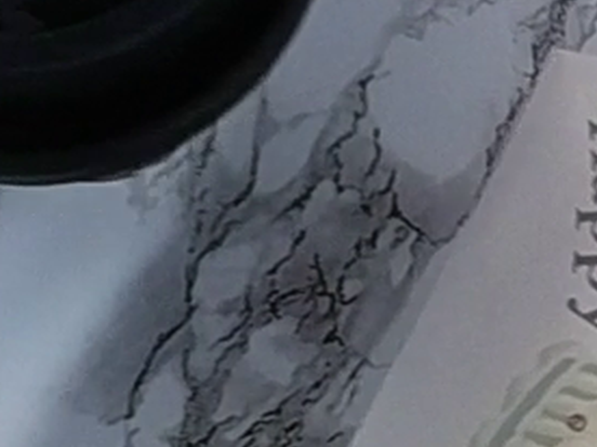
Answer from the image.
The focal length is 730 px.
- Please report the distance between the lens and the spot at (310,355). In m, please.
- Maybe 0.208m.
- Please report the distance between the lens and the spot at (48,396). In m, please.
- Maybe 0.195m.
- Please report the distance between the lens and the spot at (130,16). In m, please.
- Maybe 0.086m.
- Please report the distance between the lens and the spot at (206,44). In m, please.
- Maybe 0.094m.
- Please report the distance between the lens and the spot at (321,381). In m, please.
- Maybe 0.208m.
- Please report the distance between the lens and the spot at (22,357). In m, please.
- Maybe 0.194m.
